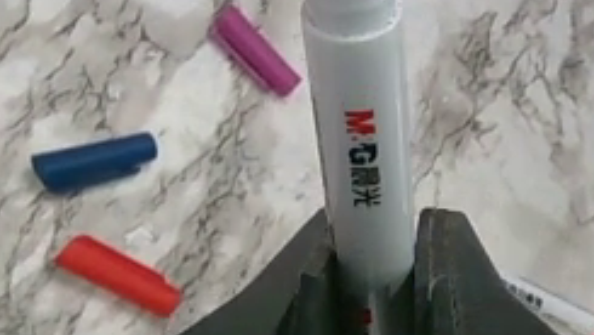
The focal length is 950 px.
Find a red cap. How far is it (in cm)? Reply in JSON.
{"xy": [90, 258], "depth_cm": 31.2}
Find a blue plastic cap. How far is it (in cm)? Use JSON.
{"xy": [69, 171], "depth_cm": 31.9}
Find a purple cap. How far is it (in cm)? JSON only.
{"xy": [236, 32], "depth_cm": 37.6}
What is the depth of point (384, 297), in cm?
12.5
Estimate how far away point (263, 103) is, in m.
0.380
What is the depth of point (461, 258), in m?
0.118
